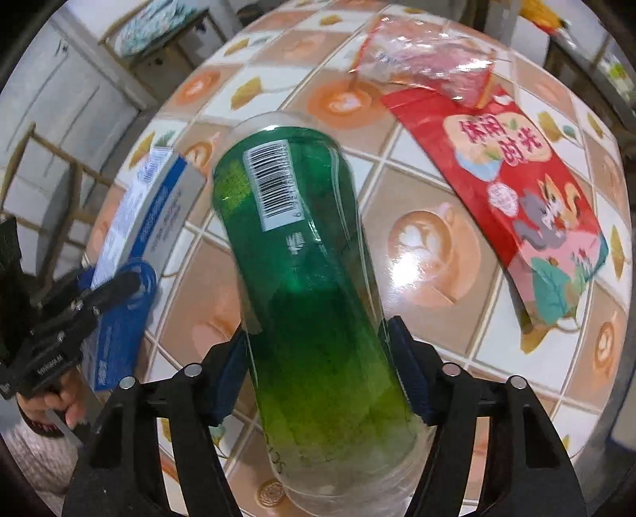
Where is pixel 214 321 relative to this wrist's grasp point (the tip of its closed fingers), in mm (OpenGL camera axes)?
(-73, -3, -25)

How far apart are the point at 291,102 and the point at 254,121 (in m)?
0.11

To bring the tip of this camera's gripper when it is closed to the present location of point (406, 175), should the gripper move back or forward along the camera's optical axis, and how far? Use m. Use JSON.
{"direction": "forward", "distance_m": 0.023}

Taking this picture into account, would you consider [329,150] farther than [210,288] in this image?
No

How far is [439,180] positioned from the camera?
0.482ft

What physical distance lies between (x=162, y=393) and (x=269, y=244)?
0.07 m

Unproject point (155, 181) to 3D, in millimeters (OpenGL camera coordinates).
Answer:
(-123, 60, -146)

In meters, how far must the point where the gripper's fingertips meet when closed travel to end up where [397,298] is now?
0.05

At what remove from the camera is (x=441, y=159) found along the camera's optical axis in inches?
5.91

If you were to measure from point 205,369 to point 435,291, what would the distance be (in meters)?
0.12

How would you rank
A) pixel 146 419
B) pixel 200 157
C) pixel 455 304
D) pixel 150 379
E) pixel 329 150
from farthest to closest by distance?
pixel 200 157 > pixel 150 379 > pixel 455 304 > pixel 329 150 > pixel 146 419

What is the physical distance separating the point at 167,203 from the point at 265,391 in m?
0.16

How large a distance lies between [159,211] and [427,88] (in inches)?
9.91

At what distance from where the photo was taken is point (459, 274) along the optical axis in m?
0.13

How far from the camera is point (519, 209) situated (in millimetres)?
130

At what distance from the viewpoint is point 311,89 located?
0.19 m

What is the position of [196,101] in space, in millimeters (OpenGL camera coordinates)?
(-153, 199, -227)

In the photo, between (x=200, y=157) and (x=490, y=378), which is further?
(x=200, y=157)

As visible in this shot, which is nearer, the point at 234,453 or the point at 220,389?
the point at 220,389

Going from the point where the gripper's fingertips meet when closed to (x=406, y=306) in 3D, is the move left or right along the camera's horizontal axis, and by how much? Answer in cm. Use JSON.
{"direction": "right", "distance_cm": 4.8}

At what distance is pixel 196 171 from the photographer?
17.5 centimetres

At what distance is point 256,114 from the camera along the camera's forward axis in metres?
0.20

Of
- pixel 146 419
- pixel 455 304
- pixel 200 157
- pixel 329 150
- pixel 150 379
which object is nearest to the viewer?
pixel 146 419

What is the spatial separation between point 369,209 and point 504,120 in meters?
0.16

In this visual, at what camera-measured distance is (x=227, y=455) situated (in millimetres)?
130

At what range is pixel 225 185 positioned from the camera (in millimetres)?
101

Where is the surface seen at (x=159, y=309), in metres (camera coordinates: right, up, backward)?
(-0.130, -0.037, -0.166)
